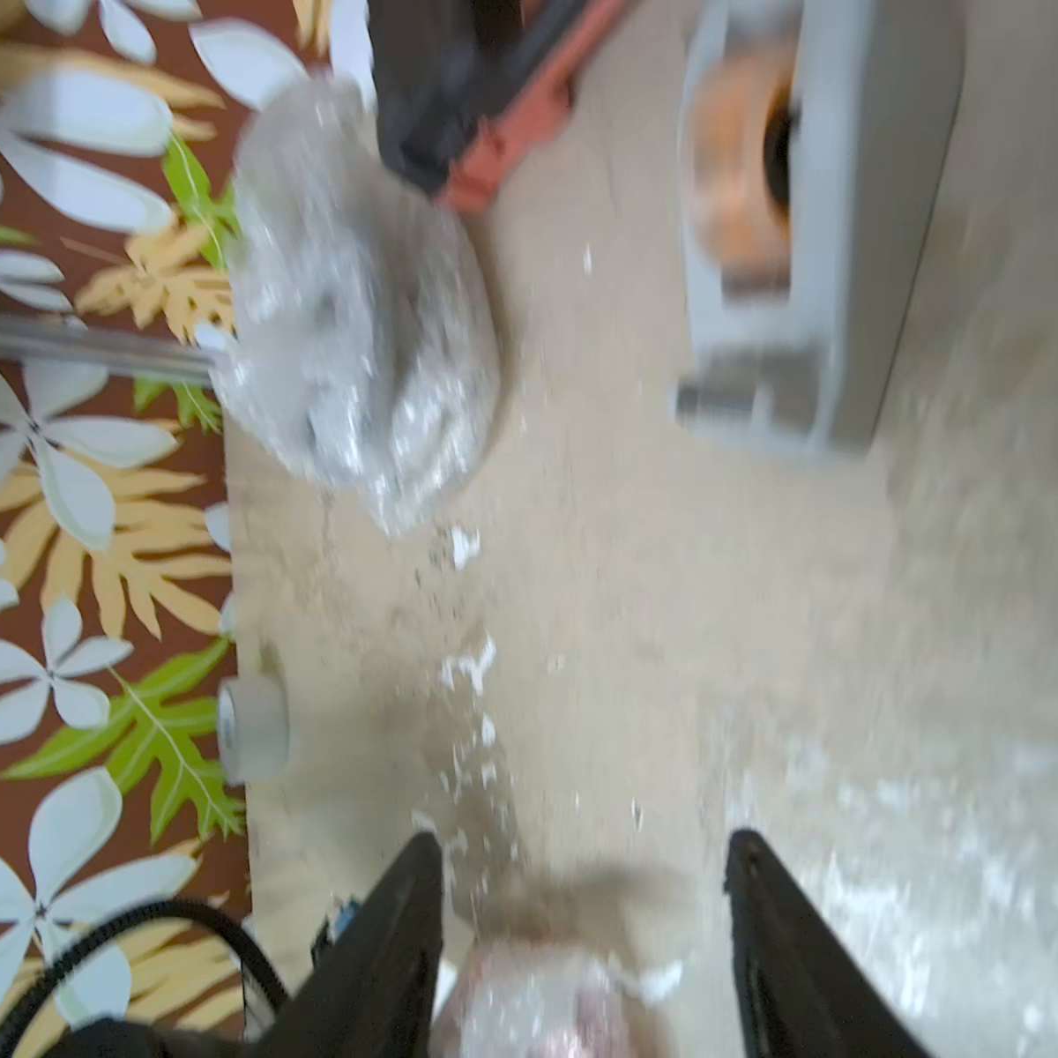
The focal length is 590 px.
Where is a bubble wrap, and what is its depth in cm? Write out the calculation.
Pixel: (355, 376)
Endpoints: (225, 409), (458, 222)
Apparent size = √((458 - 225)² + (409 - 222)²) = 299 px
Physical size ≈ 15.1 cm
Depth = focal length × physical size / apparent size = 590 × 15.1 / 299 = 29.8 cm
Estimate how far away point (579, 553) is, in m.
0.272
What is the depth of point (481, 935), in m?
0.336
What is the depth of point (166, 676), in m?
0.743
